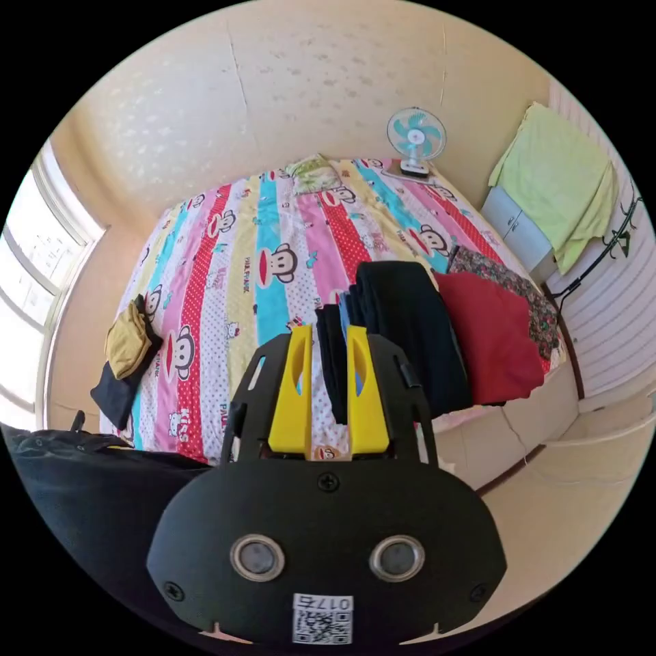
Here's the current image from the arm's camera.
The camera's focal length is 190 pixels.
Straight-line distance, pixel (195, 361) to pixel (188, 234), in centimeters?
90.6 centimeters
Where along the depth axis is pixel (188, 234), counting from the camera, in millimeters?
937 millimeters
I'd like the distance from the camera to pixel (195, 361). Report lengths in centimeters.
61.4 centimeters
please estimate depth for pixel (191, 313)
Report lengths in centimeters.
69.5 centimeters
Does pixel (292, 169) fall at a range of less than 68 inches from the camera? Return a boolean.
true
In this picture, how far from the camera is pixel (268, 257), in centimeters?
77.5 centimeters
